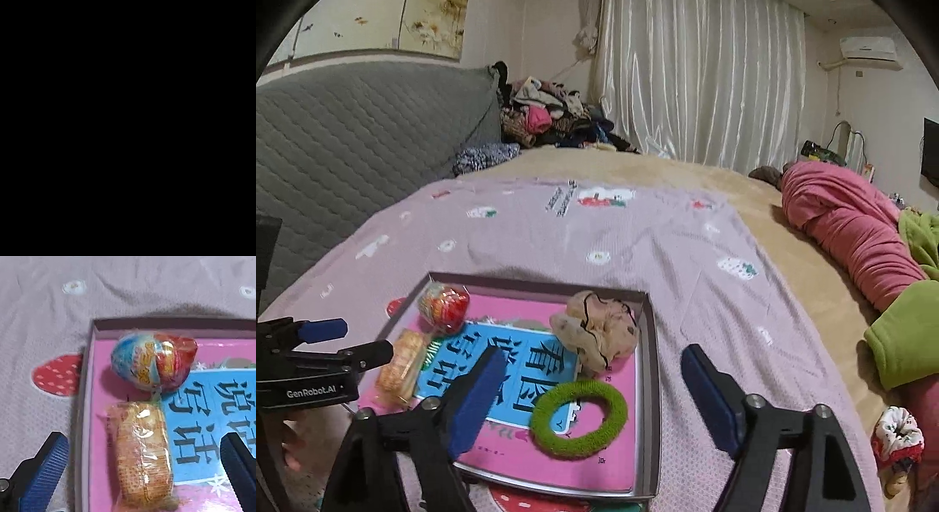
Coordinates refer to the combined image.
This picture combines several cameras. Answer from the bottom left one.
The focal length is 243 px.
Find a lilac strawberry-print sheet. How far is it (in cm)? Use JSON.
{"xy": [111, 279], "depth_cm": 34.7}
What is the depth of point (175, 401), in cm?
23.0
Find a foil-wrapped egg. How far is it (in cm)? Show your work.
Location: (154, 363)
Opposite edges: (111, 355), (189, 369)
Apparent size = sqrt((189 - 111)**2 + (369 - 355)**2) = 79 px
True size ~ 7.2 cm
Distance = focal length * true size / apparent size = 243 * 7.2 / 79 = 22.1 cm
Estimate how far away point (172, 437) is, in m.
0.207
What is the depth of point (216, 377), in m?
0.250
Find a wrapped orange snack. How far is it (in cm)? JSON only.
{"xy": [145, 455], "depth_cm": 16.7}
